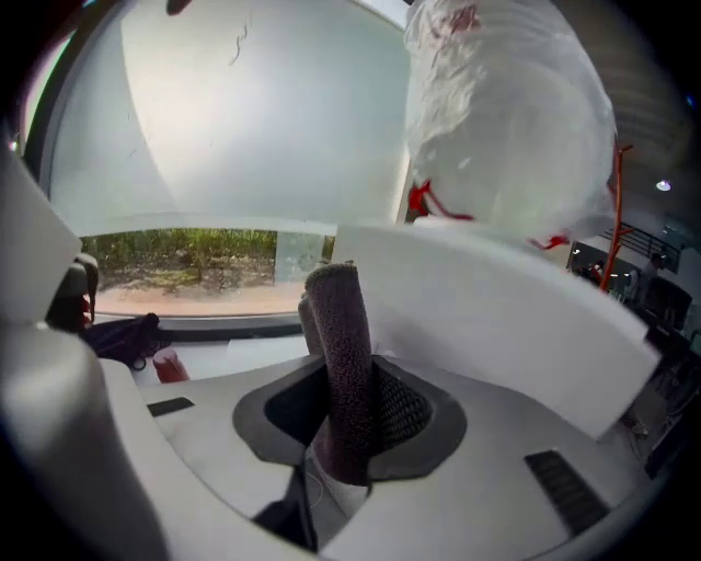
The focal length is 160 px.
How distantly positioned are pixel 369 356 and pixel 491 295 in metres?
0.075

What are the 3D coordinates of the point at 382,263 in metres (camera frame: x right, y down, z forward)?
(0.027, -0.011, 0.138)

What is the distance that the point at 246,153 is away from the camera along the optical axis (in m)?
0.405

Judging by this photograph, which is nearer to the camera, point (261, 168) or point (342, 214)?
point (261, 168)

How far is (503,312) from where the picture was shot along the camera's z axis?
6.5 centimetres

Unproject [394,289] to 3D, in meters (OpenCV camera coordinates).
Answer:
(0.034, 0.010, 0.128)

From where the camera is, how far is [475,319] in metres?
0.077

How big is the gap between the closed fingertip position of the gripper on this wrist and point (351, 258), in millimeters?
103

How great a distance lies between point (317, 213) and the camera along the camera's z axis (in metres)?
0.591

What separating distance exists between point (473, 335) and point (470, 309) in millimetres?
15

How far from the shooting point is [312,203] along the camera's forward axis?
57.0 cm

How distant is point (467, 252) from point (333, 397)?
0.116 m

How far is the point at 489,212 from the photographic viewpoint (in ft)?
0.410

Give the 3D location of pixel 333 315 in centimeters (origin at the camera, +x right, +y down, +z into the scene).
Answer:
(-1.0, 2.2, 9.3)

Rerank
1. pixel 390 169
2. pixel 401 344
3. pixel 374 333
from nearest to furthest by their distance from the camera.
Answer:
pixel 401 344, pixel 374 333, pixel 390 169

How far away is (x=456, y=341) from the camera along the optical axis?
0.087 meters

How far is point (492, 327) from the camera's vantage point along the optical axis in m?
0.070

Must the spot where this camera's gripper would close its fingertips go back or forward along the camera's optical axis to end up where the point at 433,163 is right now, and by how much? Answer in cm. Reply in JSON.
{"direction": "forward", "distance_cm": 4.4}

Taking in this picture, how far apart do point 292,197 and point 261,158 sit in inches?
6.76

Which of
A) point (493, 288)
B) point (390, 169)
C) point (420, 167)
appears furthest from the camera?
point (390, 169)

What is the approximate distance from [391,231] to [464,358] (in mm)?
104

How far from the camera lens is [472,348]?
78mm

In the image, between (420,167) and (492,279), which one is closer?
(492,279)

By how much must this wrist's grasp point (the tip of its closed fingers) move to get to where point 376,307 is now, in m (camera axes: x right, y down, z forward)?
(0.030, -0.025, 0.041)

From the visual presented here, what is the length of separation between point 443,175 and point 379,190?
60.6cm

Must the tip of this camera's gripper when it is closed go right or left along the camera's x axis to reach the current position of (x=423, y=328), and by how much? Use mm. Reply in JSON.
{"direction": "right", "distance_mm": 57}
